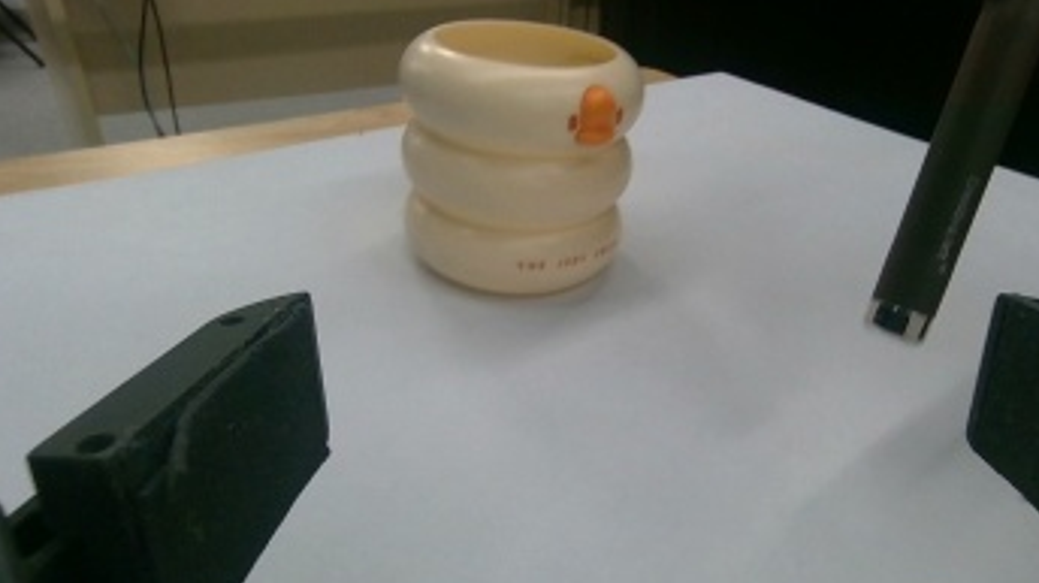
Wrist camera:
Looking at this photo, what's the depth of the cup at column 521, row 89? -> 23.6 centimetres
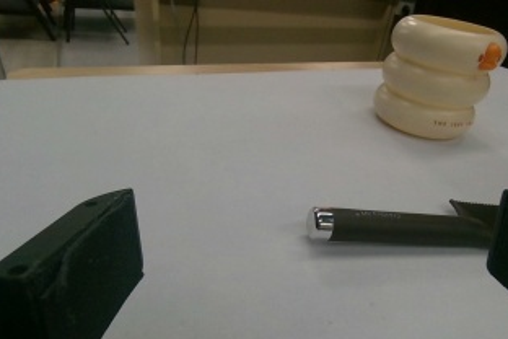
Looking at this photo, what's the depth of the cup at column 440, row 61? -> 30.3 centimetres
